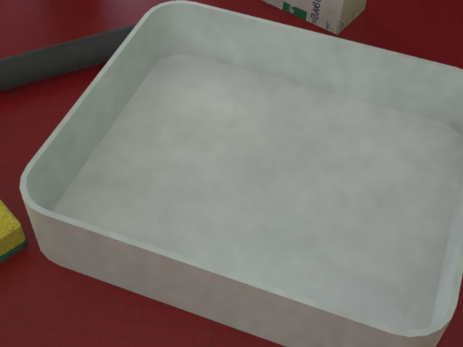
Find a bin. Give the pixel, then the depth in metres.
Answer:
(262, 180), 0.500 metres

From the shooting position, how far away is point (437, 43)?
617 mm

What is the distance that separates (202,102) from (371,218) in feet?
0.561

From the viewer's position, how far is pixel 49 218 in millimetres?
409

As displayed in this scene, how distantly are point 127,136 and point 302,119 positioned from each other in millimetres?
141

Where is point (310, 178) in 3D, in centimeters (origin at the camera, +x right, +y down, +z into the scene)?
(6.0, 0.4, 50.3)

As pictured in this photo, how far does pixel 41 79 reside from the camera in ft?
1.849

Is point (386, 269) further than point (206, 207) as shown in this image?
No

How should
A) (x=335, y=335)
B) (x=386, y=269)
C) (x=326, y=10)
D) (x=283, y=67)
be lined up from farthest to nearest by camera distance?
(x=326, y=10) → (x=283, y=67) → (x=386, y=269) → (x=335, y=335)

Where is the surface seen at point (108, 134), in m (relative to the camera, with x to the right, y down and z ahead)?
(-0.097, -0.030, 0.527)

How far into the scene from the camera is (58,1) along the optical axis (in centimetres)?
64.4

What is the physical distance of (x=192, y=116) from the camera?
1.779 feet

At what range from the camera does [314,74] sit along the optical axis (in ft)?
1.829

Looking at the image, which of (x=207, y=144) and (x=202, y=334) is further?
(x=207, y=144)

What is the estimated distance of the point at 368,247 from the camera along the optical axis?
18.24 inches

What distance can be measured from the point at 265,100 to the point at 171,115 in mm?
79

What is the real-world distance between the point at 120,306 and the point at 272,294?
111 millimetres

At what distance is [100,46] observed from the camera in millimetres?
568
